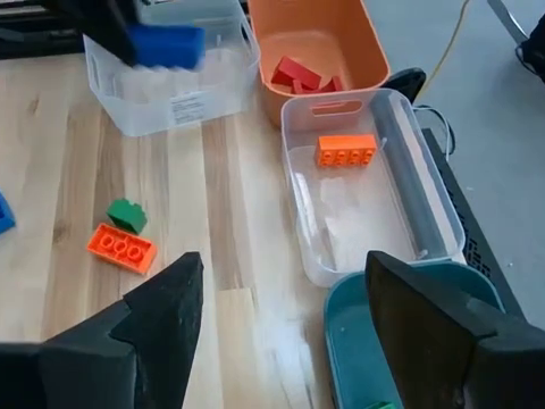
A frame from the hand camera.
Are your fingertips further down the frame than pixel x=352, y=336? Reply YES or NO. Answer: NO
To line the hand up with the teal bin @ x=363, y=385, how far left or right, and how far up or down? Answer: right: 9.9 cm and down: 22.1 cm
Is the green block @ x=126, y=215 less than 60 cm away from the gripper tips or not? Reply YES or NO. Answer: YES
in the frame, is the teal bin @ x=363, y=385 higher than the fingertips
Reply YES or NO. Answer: NO
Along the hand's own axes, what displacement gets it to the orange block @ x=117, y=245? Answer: left: 14.6 cm, down: 11.9 cm and forward: 25.1 cm
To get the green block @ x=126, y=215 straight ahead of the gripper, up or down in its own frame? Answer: down
